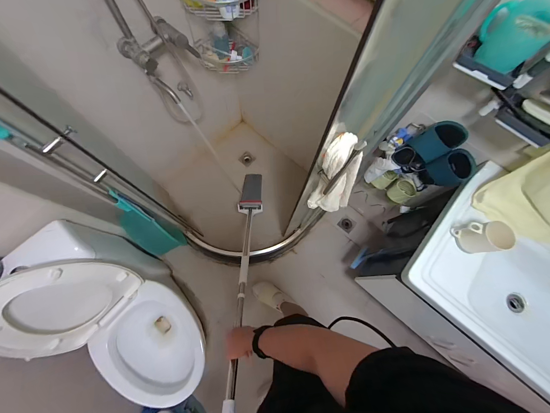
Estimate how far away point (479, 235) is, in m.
0.616
